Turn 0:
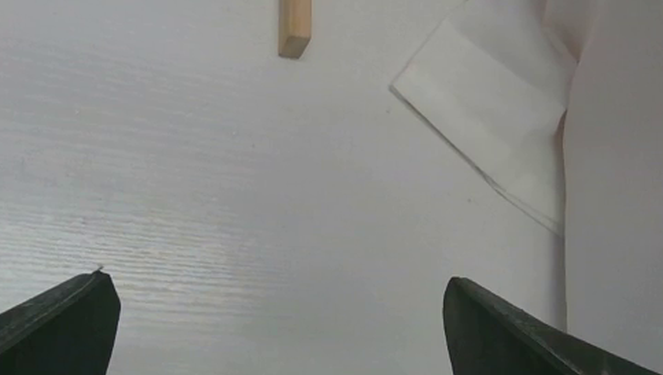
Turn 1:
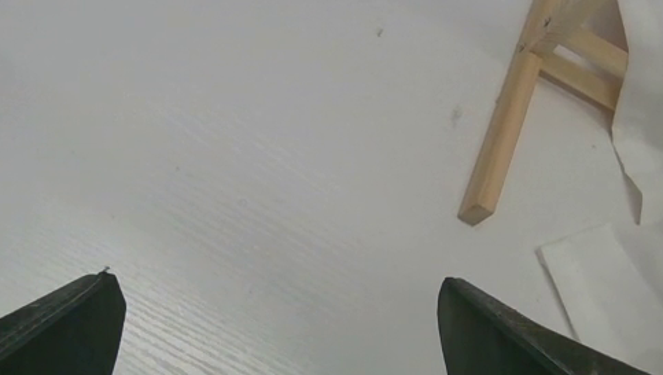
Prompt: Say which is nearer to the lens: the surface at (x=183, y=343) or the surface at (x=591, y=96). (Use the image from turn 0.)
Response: the surface at (x=183, y=343)

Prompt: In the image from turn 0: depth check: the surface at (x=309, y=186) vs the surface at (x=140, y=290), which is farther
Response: the surface at (x=309, y=186)

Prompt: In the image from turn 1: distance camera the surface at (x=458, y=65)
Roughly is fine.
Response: around 0.41 m

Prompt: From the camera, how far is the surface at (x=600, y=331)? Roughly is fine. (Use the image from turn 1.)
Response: around 0.36 m

